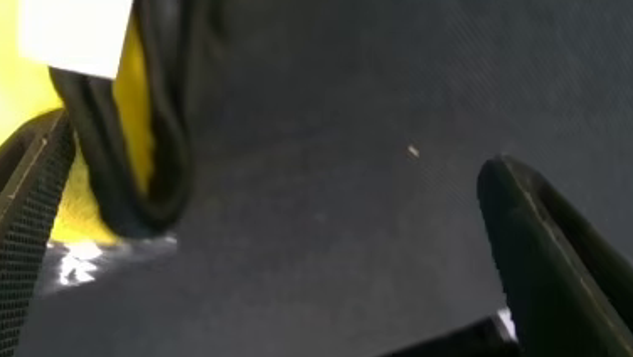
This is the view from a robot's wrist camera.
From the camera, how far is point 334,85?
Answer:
7.5 in
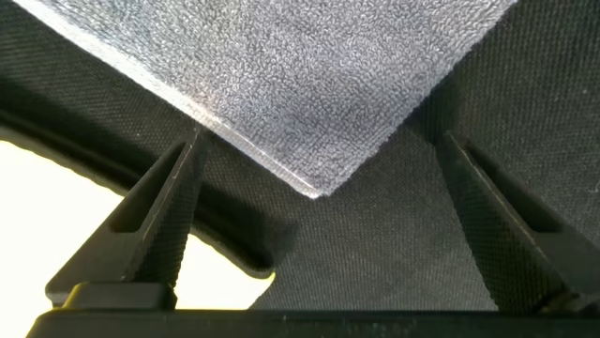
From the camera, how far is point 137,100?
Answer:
4.8 in
